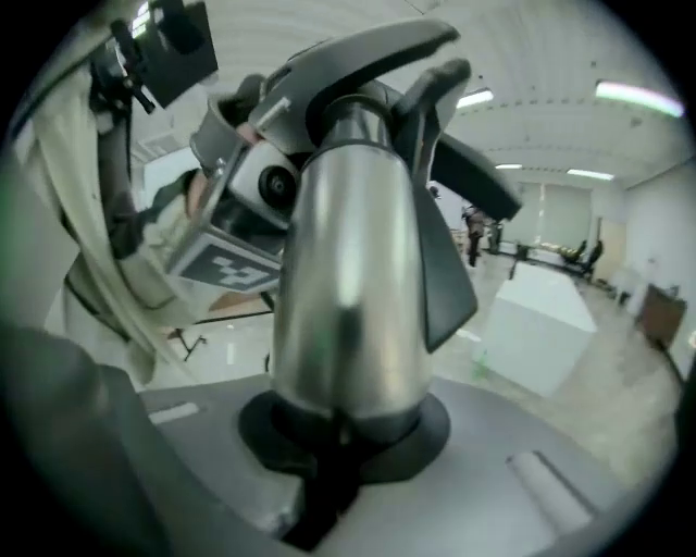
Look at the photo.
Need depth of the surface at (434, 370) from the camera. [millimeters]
995
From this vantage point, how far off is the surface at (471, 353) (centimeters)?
108.2
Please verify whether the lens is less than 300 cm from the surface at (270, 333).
yes
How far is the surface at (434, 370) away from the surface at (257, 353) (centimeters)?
140.3
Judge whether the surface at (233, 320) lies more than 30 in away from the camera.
yes
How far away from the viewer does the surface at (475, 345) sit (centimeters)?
114.5
